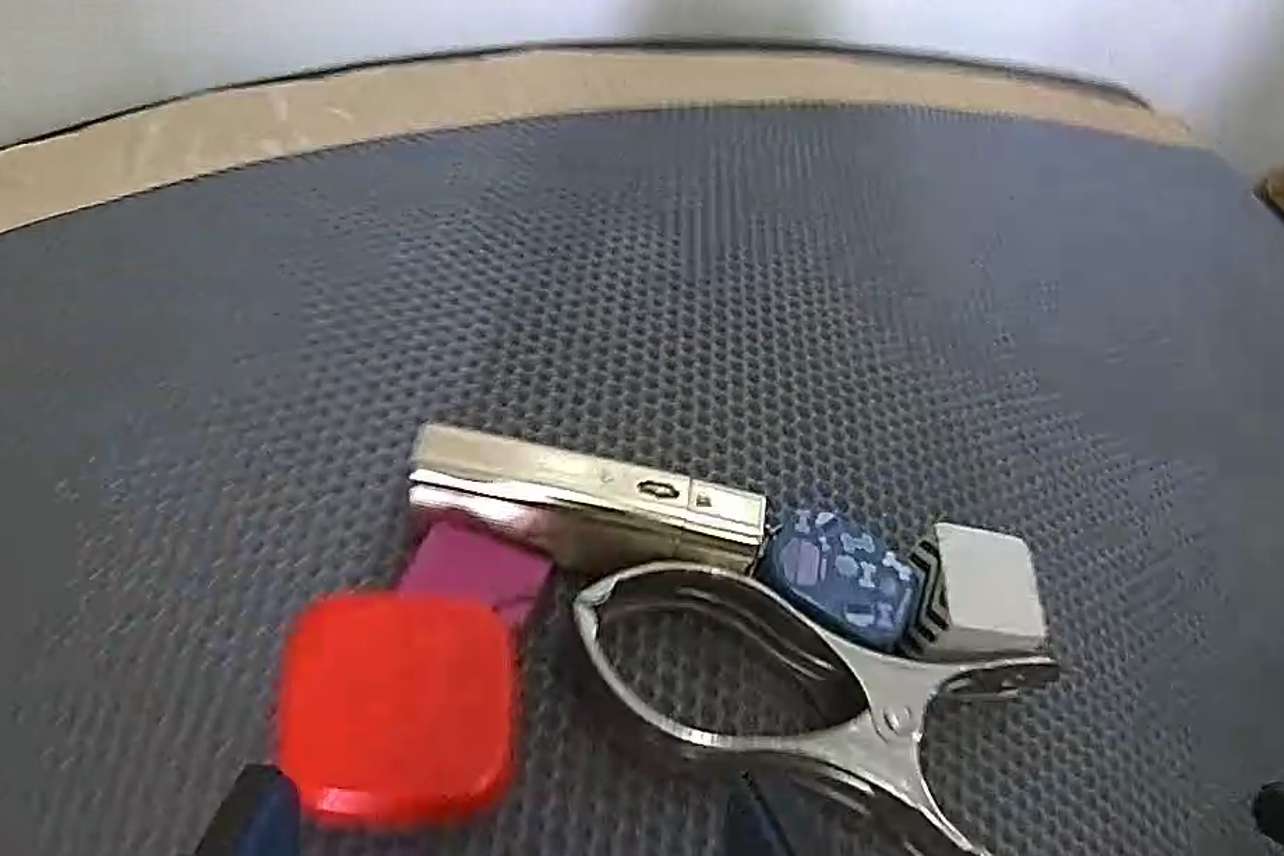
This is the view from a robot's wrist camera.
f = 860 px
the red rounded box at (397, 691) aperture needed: 4.9cm
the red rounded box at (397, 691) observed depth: 17.3cm
